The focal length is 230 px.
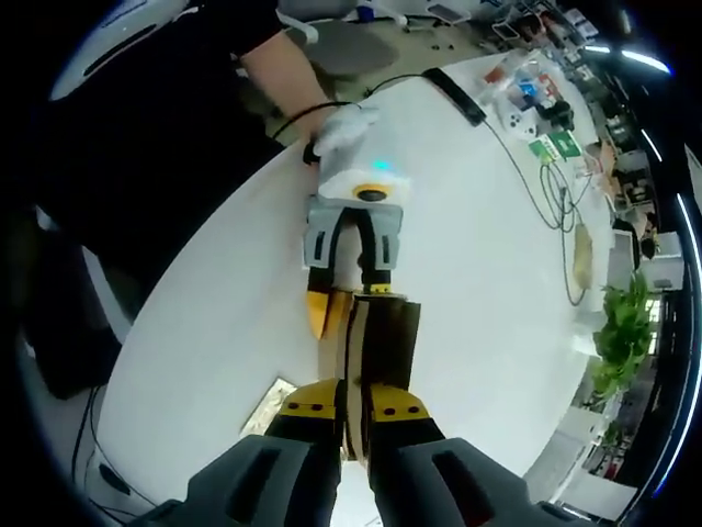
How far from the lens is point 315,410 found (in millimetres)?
79

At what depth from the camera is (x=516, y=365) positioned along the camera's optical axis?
387 millimetres

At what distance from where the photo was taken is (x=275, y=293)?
258 millimetres

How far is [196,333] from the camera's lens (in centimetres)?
22.3

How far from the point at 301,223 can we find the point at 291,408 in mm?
227

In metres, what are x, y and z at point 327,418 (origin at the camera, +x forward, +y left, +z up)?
(0.074, 0.013, -0.055)

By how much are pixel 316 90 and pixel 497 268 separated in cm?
40.4

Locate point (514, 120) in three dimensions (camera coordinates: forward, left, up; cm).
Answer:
(39.1, -37.8, 37.4)

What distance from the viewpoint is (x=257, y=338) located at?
9.75 inches

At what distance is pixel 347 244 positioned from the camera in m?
0.289

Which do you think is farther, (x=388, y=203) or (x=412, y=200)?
(x=412, y=200)

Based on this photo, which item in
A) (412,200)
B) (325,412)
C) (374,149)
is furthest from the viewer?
(412,200)

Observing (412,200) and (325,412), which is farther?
(412,200)

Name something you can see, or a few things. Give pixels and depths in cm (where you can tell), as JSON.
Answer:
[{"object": "box", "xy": [383, 335], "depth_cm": 11.5}, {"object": "small flat packet", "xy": [270, 404], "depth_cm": 24.5}, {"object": "plant", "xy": [620, 331]}]

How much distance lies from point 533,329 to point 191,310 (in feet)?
2.057

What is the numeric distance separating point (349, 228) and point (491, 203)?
283 millimetres

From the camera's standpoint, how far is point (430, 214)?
32.9 cm

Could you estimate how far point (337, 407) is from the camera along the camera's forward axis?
8.4cm
